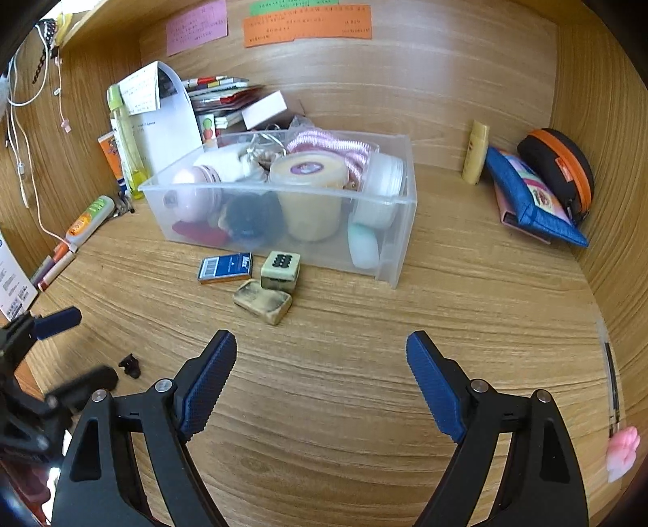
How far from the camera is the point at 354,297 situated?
0.621ft

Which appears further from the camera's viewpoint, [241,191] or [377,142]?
[377,142]

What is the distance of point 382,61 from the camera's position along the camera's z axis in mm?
273

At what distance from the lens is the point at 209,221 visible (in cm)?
20.7

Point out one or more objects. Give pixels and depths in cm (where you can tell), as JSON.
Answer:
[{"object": "clear plastic box", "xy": [401, 251]}, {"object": "orange-trimmed black case", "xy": [559, 170]}, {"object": "blue pouch", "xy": [527, 195], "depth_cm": 19.8}, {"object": "pen", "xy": [612, 381]}, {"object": "green-topped eraser", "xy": [280, 270], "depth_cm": 17.8}, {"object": "worn eraser", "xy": [262, 301], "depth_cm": 17.5}]

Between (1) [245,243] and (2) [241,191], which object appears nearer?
(2) [241,191]

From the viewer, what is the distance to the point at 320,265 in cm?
20.9

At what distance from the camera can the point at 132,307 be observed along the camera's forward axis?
185 mm

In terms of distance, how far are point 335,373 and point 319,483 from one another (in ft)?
0.231

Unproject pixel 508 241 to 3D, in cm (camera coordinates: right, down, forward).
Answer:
(22.1, -3.3, 23.3)

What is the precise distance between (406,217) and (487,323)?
0.110m

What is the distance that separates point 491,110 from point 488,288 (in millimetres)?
307

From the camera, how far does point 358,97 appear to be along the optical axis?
326mm

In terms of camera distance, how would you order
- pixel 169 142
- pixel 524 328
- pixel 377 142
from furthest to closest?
pixel 169 142
pixel 377 142
pixel 524 328

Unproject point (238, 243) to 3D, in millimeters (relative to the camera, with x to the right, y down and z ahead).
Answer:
(-74, -23, 218)

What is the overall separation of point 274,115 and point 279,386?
0.340m

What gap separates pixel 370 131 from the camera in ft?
1.186

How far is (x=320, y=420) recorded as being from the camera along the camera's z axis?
0.125 meters
